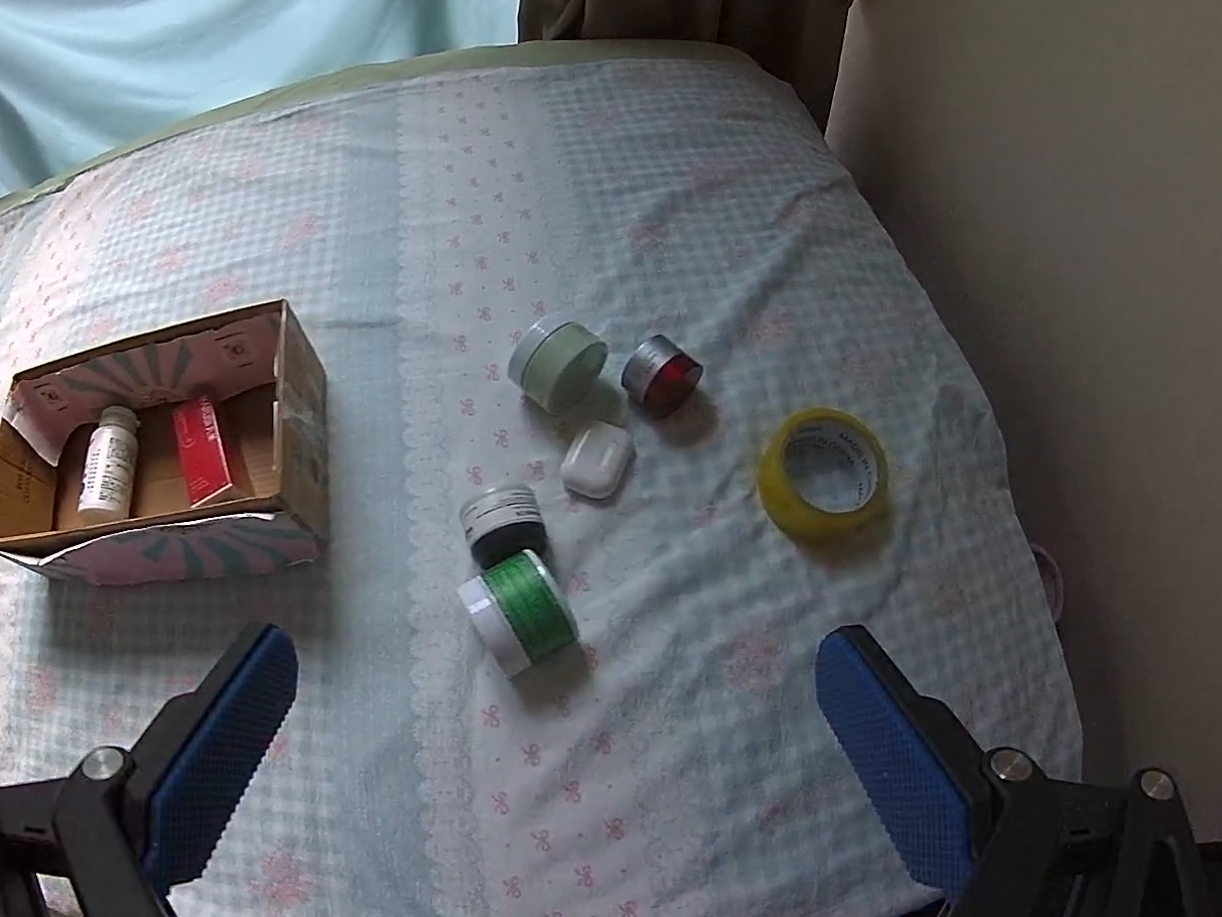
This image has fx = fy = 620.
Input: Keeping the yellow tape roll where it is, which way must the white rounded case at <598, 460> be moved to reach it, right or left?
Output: right
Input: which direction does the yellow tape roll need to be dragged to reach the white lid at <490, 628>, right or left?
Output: left
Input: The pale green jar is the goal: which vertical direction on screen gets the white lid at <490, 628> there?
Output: up
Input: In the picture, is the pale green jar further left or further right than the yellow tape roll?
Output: left
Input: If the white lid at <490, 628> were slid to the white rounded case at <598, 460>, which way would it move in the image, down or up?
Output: up
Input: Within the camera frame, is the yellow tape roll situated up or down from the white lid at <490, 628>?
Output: up
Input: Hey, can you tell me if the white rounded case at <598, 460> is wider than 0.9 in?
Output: Yep
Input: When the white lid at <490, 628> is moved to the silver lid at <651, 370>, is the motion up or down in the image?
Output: up
